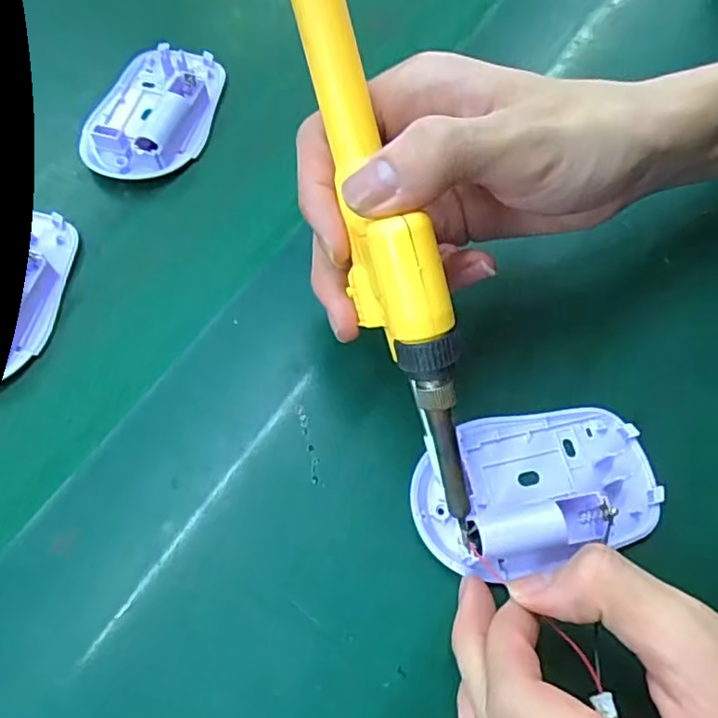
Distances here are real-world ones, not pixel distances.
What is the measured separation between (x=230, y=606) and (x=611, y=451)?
16.1 centimetres

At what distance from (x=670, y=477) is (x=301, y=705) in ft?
0.54

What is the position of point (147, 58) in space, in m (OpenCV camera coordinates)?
(-0.116, -0.164, 0.330)

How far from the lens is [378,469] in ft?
0.80

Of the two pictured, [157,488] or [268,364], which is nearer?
[157,488]

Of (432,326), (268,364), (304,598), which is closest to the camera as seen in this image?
(432,326)

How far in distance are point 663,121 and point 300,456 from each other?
0.17 m

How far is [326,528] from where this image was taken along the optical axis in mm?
232

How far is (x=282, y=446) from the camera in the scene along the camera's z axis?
243 millimetres

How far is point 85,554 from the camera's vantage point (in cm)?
22.1

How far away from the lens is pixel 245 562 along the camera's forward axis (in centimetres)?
22.5

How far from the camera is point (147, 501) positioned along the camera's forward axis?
0.23 metres

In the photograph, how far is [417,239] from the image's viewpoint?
0.17 meters

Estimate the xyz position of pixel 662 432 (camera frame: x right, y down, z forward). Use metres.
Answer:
(0.127, 0.031, 0.252)

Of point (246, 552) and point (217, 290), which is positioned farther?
point (217, 290)

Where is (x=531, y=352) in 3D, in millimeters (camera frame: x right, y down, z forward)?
(76, -3, 265)

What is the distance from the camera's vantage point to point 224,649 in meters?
0.21

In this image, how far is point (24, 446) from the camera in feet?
0.78

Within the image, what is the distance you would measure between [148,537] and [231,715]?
6.8 centimetres

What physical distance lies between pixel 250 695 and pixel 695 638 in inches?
5.64

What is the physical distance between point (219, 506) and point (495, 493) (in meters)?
0.11

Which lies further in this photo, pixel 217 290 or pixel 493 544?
pixel 217 290

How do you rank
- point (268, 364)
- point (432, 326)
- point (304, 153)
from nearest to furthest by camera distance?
point (432, 326)
point (304, 153)
point (268, 364)
